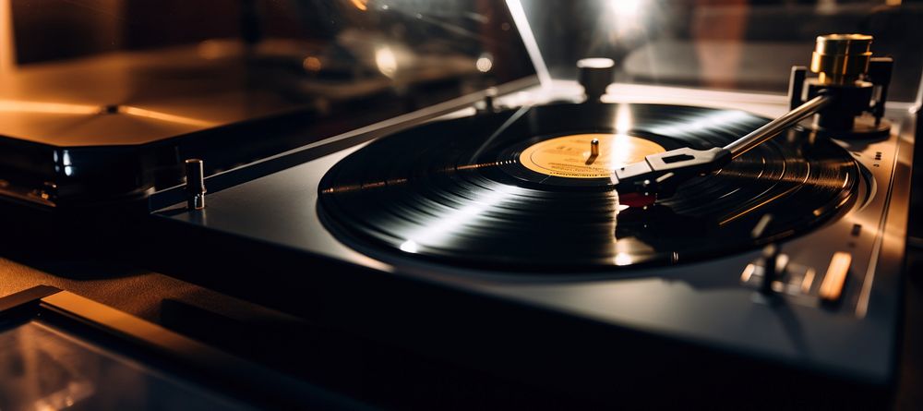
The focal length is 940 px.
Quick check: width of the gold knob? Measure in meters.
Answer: Roughly 0.033 m.
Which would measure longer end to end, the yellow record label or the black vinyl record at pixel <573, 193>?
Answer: The black vinyl record.
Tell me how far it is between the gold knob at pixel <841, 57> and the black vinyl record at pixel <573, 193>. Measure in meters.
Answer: Roughly 0.218 m.
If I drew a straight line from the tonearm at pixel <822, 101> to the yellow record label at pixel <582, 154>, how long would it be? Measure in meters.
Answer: Roughly 0.150 m.
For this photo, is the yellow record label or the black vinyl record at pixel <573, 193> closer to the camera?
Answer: The black vinyl record.
